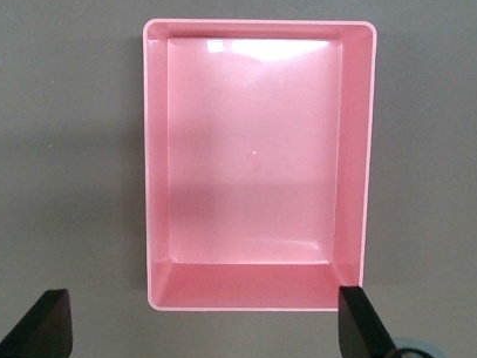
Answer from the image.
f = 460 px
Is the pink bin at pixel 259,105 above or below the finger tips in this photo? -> The pink bin at pixel 259,105 appears above the finger tips in the photo.
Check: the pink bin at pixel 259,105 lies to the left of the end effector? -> nope
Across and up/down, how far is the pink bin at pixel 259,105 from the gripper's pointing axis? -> To center the pink bin at pixel 259,105 on the tool axis, the gripper moves 4.6 centimetres to the right and 4.3 centimetres up.
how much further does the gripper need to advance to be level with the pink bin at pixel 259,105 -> The gripper's remaining advance to be level with the pink bin at pixel 259,105 is 41.4 centimetres.
